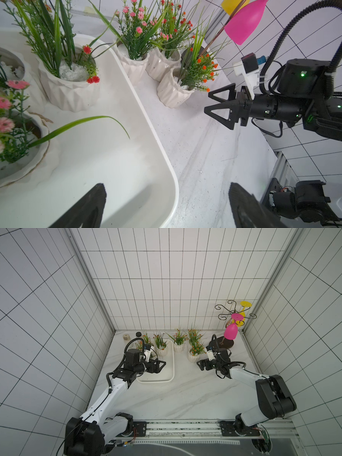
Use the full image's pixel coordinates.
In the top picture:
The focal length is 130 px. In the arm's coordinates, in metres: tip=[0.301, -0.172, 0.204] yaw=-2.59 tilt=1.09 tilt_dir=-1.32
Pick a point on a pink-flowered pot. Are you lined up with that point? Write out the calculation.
Pink-flowered pot: pixel (14, 169)
Where the gripper would land if it went straight down: (113, 194)
Error right in the picture ≈ -0.120 m
Error up in the picture ≈ 0.019 m
Picture right, in the arm's axes = (cos(yaw), sin(yaw)) = (cos(-2.59), sin(-2.59)) = (-0.852, -0.524)
Picture up, in the arm's axes = (-sin(yaw), cos(yaw)) = (0.524, -0.852)
Move = error right × picture right + error up × picture up = -0.120 × (-0.852, -0.524) + 0.019 × (0.524, -0.852) = (0.112, 0.047) m
New position = tip + move = (0.301, -0.172) + (0.112, 0.047) = (0.413, -0.125) m
Length of the move = √(0.112² + 0.047²) = 0.121 m
Lined up (within 0.02 m)? 0.121 ≥ 0.02, so no
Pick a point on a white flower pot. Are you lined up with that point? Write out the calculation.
White flower pot: pixel (161, 67)
Where the gripper would land if it went straight down: (113, 194)
Error right in the picture ≈ 0.062 m
Error up in the picture ≈ 0.291 m
Picture right, in the arm's axes = (cos(yaw), sin(yaw)) = (cos(-2.59), sin(-2.59)) = (-0.852, -0.524)
Picture up, in the arm's axes = (-sin(yaw), cos(yaw)) = (0.524, -0.852)
Move = error right × picture right + error up × picture up = 0.062 × (-0.852, -0.524) + 0.291 × (0.524, -0.852) = (0.100, -0.280) m
New position = tip + move = (0.301, -0.172) + (0.100, -0.280) = (0.401, -0.452) m
Length of the move = √(0.100² + (-0.280)²) = 0.297 m
Lined up (within 0.02 m)? 0.297 ≥ 0.02, so no
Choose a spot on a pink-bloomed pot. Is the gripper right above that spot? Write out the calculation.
Pink-bloomed pot: pixel (133, 67)
Where the gripper would land if it went straight down: (113, 194)
Error right in the picture ≈ -0.016 m, after correcting for the viewing angle (in raw pixels, the point is right of the landing spot)
Error up in the picture ≈ 0.232 m
Picture right, in the arm's axes = (cos(yaw), sin(yaw)) = (cos(-2.59), sin(-2.59)) = (-0.852, -0.524)
Picture up, in the arm's axes = (-sin(yaw), cos(yaw)) = (0.524, -0.852)
Move = error right × picture right + error up × picture up = -0.016 × (-0.852, -0.524) + 0.232 × (0.524, -0.852) = (0.135, -0.189) m
New position = tip + move = (0.301, -0.172) + (0.135, -0.189) = (0.436, -0.361) m
Length of the move = √(0.135² + (-0.189)²) = 0.232 m
Lined up (within 0.02 m)? 0.232 ≥ 0.02, so no
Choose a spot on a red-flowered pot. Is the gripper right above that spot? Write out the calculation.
Red-flowered pot: pixel (67, 96)
Where the gripper would land if it went straight down: (113, 194)
Error right in the picture ≈ -0.108 m
Error up in the picture ≈ 0.128 m
Picture right, in the arm's axes = (cos(yaw), sin(yaw)) = (cos(-2.59), sin(-2.59)) = (-0.852, -0.524)
Picture up, in the arm's axes = (-sin(yaw), cos(yaw)) = (0.524, -0.852)
Move = error right × picture right + error up × picture up = -0.108 × (-0.852, -0.524) + 0.128 × (0.524, -0.852) = (0.159, -0.052) m
New position = tip + move = (0.301, -0.172) + (0.159, -0.052) = (0.460, -0.224) m
Length of the move = √(0.159² + (-0.052)²) = 0.167 m
Lined up (within 0.02 m)? 0.167 ≥ 0.02, so no
